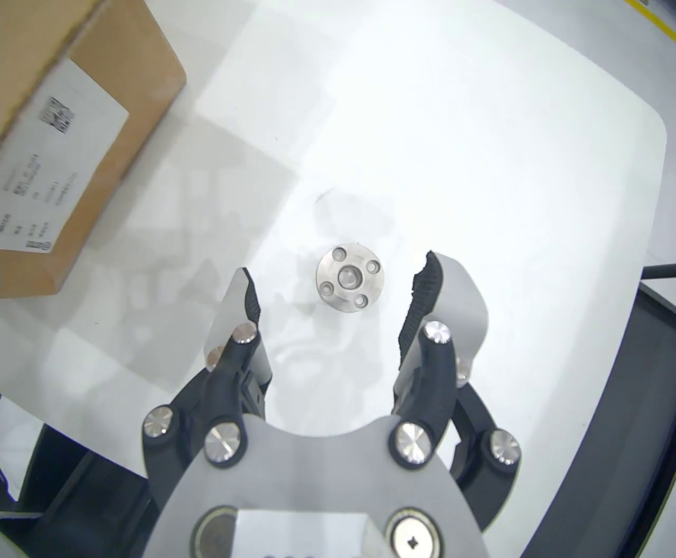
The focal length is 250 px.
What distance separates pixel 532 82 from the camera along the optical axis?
244mm

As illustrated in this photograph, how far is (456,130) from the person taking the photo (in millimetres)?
239

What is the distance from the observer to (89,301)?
219 mm

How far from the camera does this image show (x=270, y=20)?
0.24 metres

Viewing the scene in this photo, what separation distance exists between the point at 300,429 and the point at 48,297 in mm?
257

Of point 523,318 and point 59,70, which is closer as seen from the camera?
point 59,70

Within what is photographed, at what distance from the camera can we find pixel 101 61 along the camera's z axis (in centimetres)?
15.3

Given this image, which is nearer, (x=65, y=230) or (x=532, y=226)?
(x=65, y=230)

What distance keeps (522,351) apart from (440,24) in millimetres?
345

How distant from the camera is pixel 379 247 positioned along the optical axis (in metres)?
0.23

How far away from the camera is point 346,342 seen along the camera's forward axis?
22.7cm

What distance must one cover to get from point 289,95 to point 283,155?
0.06 m

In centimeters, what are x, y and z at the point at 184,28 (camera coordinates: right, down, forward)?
(-13.8, -24.0, 23.2)

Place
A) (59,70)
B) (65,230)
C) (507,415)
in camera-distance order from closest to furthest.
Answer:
(59,70) < (65,230) < (507,415)

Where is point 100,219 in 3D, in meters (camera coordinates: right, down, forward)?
(-0.202, -0.047, 0.222)

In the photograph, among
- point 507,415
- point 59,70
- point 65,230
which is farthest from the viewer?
point 507,415

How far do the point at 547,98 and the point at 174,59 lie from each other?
37.2cm

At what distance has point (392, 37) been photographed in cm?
24.0

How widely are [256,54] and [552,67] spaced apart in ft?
1.05

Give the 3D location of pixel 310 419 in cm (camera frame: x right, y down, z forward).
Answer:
(-1.3, 13.3, 22.3)

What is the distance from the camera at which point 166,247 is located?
22.3cm

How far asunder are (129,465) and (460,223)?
0.38 meters
